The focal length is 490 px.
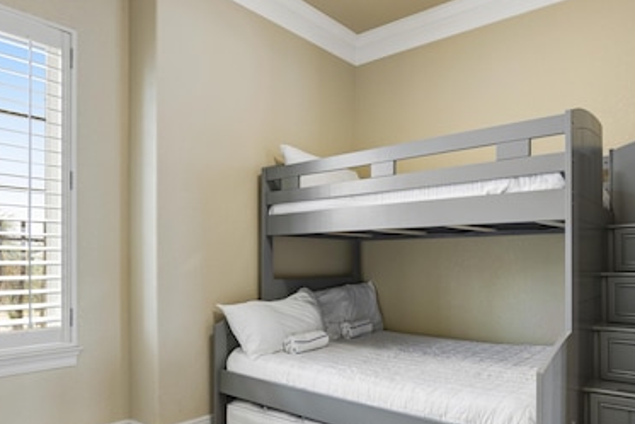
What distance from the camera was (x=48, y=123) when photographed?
2.75m

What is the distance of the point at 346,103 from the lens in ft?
13.9

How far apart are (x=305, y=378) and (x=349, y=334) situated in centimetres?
91

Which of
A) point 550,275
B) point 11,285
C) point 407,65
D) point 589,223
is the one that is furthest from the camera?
point 407,65

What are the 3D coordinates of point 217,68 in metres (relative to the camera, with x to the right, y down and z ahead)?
(-0.61, -0.88, 3.21)

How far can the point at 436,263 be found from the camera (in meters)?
3.60

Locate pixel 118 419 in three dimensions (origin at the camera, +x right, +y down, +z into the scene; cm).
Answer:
(-115, 122, 285)

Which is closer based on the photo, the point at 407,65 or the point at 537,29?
the point at 537,29

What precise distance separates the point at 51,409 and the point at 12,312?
1.82 ft

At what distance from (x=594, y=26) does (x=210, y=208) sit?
8.63ft

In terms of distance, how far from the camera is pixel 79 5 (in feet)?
9.54

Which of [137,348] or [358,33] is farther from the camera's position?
[358,33]

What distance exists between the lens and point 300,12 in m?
3.72

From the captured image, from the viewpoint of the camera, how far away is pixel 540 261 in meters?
3.08

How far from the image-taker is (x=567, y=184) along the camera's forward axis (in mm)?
1984

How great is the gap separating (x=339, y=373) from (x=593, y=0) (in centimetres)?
273

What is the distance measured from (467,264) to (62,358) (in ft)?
8.48

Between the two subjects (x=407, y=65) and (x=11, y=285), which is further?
(x=407, y=65)

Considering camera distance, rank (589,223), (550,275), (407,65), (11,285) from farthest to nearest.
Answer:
(407,65), (550,275), (11,285), (589,223)

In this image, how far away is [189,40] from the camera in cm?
307

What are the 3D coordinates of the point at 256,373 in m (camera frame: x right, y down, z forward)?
(-0.34, 0.92, 2.73)

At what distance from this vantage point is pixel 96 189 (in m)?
2.89

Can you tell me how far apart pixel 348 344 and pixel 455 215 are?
1.24m
